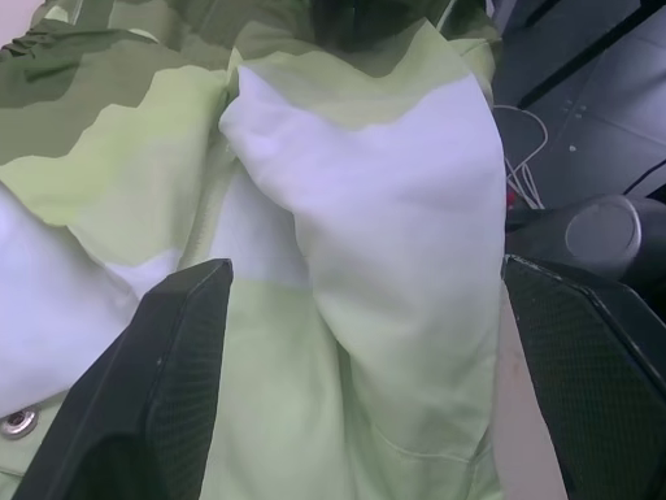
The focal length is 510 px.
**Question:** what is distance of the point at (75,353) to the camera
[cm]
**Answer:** 20.3 centimeters

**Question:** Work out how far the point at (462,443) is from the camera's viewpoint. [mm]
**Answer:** 204 millimeters

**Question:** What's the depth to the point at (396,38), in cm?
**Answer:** 30.1 centimeters

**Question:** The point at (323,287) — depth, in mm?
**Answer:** 211 millimeters

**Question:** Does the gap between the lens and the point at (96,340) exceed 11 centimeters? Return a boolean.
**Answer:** true

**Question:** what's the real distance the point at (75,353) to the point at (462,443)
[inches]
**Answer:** 6.2 inches

